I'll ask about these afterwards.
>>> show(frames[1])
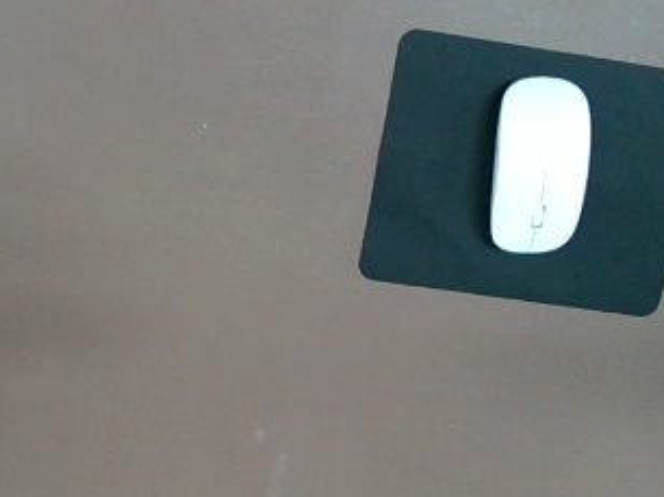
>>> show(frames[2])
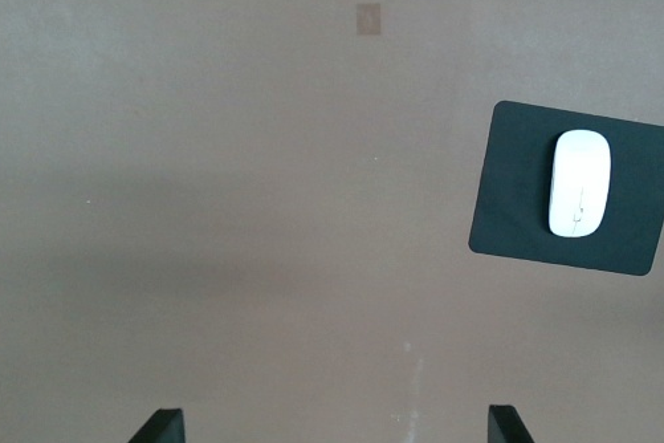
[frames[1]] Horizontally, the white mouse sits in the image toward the right.
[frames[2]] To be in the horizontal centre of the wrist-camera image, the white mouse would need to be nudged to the left.
